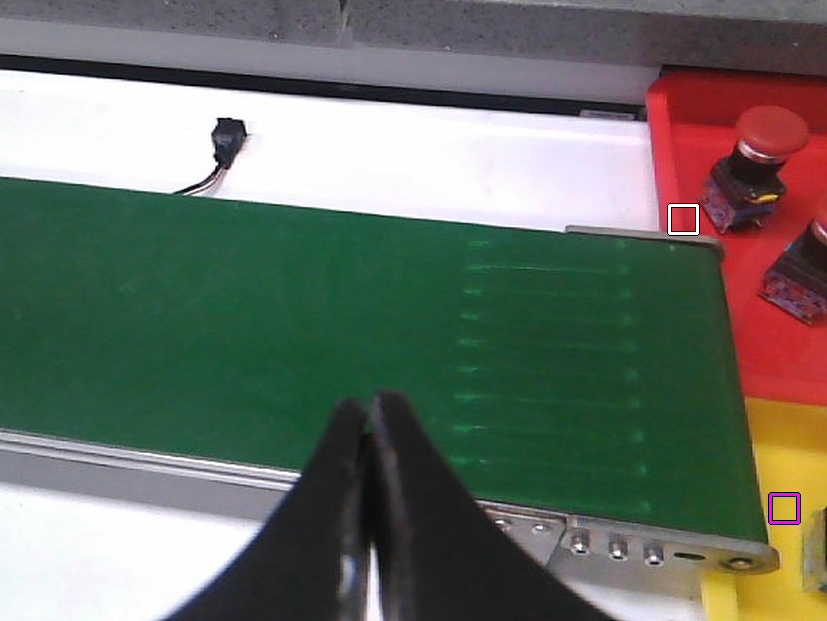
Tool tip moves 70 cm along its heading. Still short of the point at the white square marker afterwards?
No.

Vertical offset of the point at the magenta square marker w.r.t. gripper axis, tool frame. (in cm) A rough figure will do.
Down: 16 cm.

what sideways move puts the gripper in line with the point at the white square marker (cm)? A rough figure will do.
Right: 20 cm.

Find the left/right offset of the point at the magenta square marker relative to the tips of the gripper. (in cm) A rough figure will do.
Right: 20 cm.

